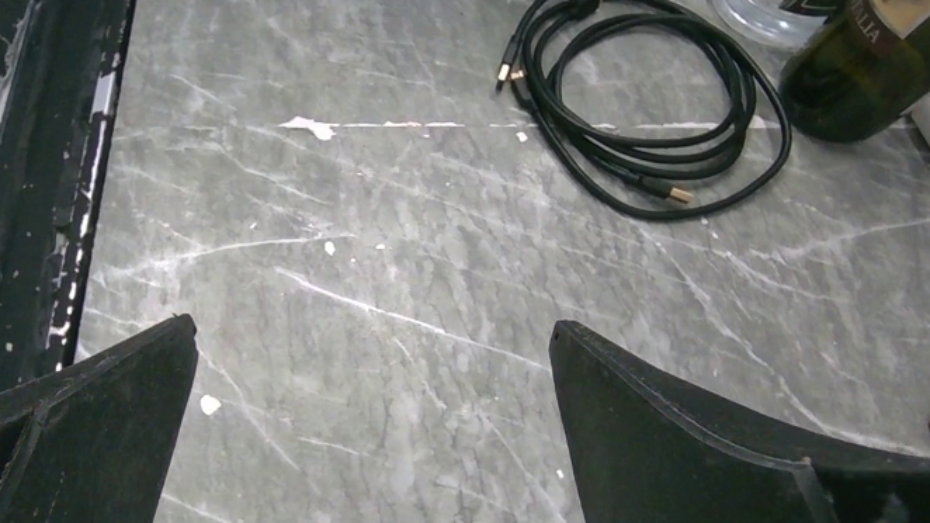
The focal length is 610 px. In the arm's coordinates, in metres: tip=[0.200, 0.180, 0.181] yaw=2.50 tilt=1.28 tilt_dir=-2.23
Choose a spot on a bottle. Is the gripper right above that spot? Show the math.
Bottle: pixel (896, 41)
Spot straight below the gripper: (363, 435)
Offset right in the picture ≈ 0.281 m
Offset up in the picture ≈ 0.194 m
Picture right, in the arm's axes = (cos(yaw), sin(yaw)) = (cos(2.50), sin(2.50)) = (-0.801, 0.598)
Picture up, in the arm's axes = (-sin(yaw), cos(yaw)) = (-0.598, -0.801)
Move = offset right × picture right + offset up × picture up = 0.281 × (-0.801, 0.598) + 0.194 × (-0.598, -0.801) = (-0.341, 0.013) m
Goal = tip + move = (0.200, 0.180) + (-0.341, 0.013) = (-0.141, 0.193) m
Distance to move = √((-0.341)² + 0.013²) = 0.341 m
Lined up (within 0.02 m)? 0.341 ≥ 0.02, so no
